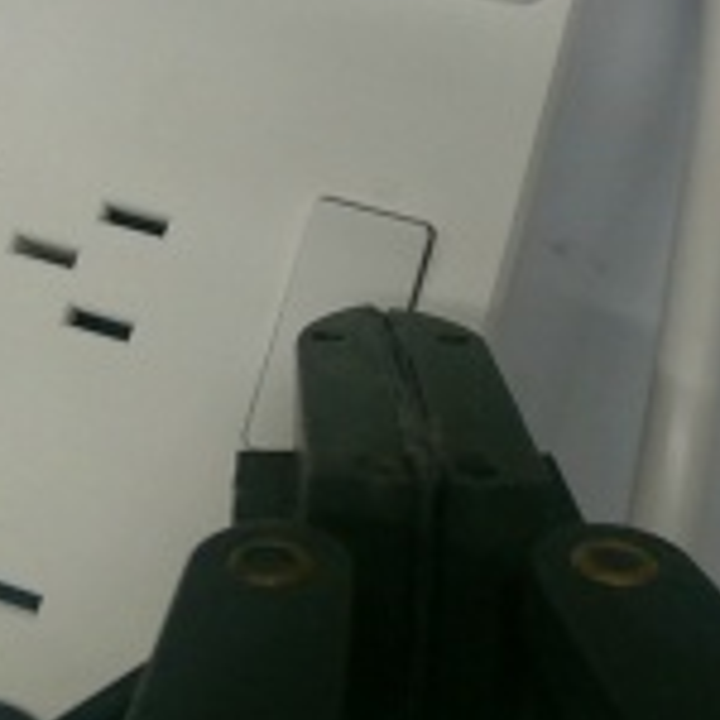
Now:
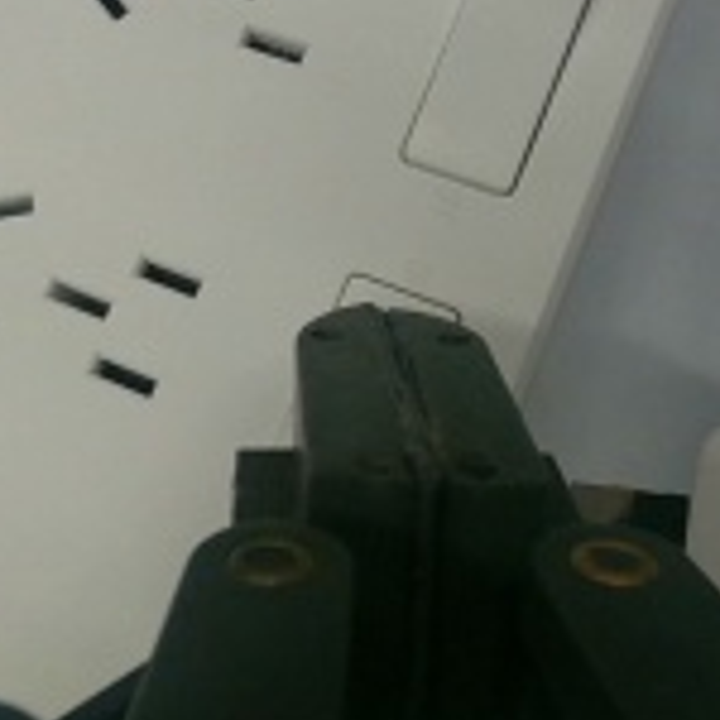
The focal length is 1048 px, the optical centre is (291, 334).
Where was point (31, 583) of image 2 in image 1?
out of view
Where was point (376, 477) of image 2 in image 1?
on the gripper
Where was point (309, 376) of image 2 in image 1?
on the gripper
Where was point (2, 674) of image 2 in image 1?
out of view
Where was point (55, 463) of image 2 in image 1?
out of view
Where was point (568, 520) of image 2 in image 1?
on the gripper
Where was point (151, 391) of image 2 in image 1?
out of view
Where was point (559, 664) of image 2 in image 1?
on the gripper
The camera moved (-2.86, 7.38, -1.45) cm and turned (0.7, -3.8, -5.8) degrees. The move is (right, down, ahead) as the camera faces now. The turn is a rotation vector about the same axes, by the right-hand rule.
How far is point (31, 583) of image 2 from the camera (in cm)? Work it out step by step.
In image 1: out of view, so can't triangulate
Estimated depth ~ 11.8 cm
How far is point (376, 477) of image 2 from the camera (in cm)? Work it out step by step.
In image 1: it moves with the camera, so can't triangulate
Estimated depth ~ 7.6 cm
